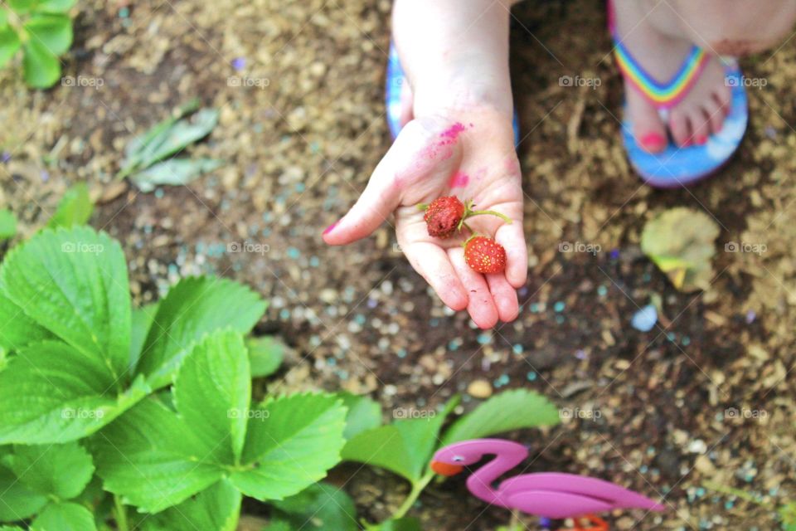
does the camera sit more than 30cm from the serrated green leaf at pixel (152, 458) yes
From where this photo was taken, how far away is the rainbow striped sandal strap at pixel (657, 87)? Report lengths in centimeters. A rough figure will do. 75cm
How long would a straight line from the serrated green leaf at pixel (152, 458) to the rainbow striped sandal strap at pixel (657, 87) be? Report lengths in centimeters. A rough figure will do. 40cm
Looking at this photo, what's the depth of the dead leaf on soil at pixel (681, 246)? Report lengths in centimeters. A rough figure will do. 73cm
